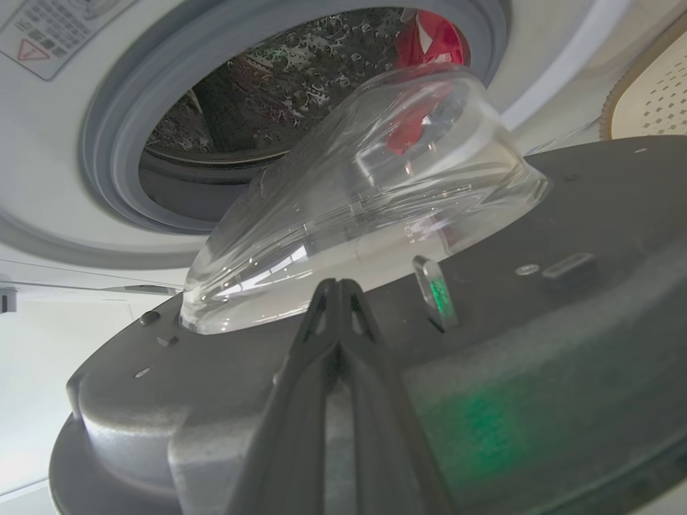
Please estimate how far the clothes near <434, 38> lies from the surface at <655, 114>. I need it in centimetres.
Answer:
It's about 24.1 centimetres.
Of the surface at <160, 52> and the clothes near <434, 38>, which has the smaller depth?
Answer:
Pretty sure it's the surface at <160, 52>.
For this photo, is the surface at <56, 130> or the surface at <655, 114> closer to the camera?
Answer:
The surface at <56, 130> is nearer.
